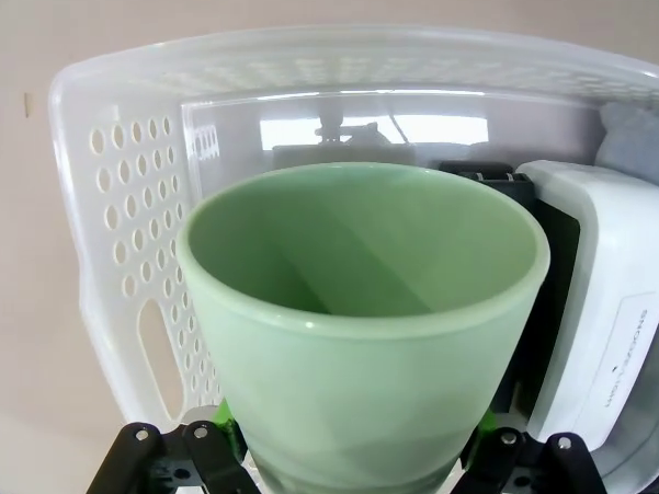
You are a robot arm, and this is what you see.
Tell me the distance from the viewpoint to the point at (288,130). 16.1 centimetres
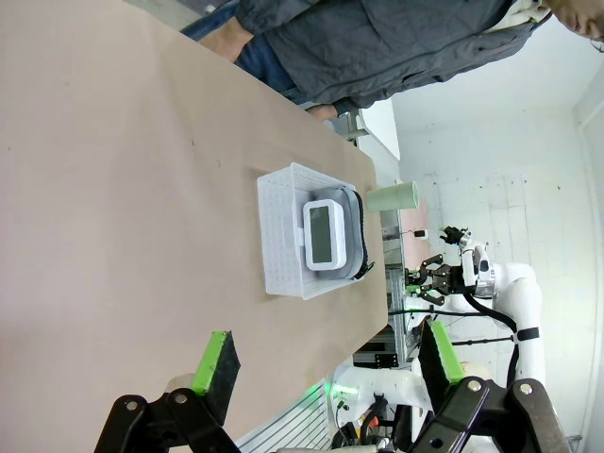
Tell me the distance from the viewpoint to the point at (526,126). 275.9 centimetres
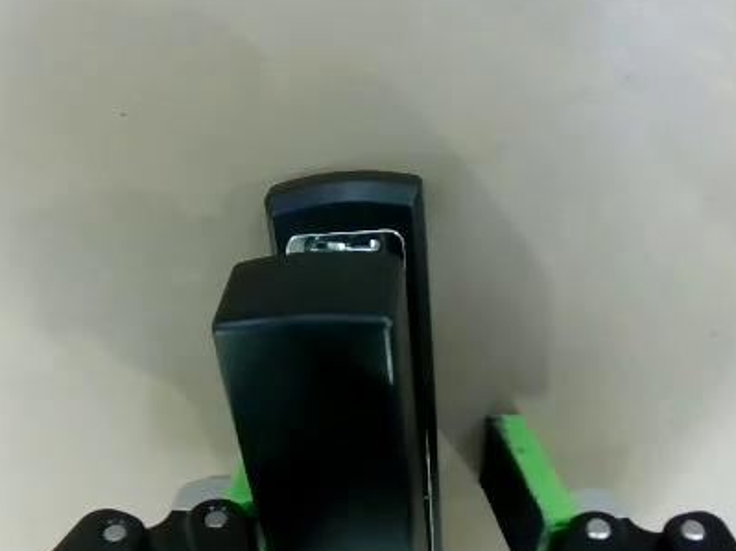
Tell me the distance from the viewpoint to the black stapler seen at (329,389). 9.7 centimetres
